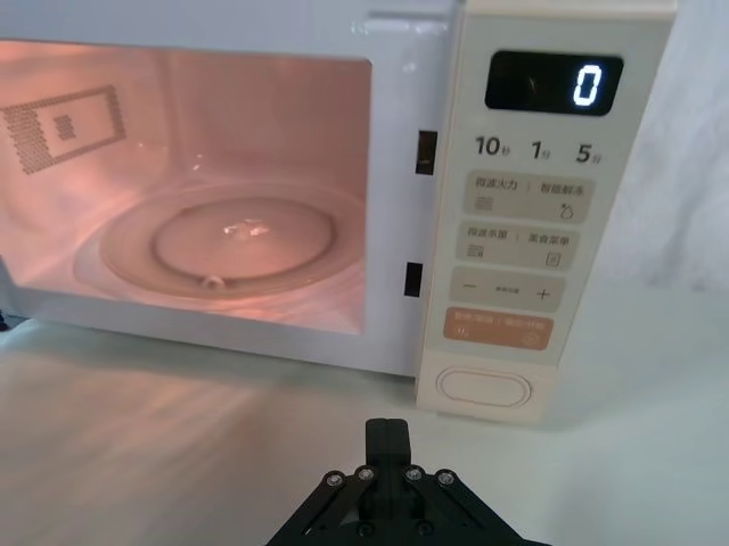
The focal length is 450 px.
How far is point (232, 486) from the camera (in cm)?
28.7
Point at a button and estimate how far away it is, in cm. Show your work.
Location: (484, 386)
Opposite edges: (436, 383), (531, 393)
Span in pixels = √((531 - 436)² + (393 - 383)²) = 96 px
True span ≈ 6.5 cm
Depth = focal length × true span / span in pixels = 450 × 6.5 / 96 = 30.5 cm
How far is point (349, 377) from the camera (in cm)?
36.8
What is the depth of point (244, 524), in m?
0.27
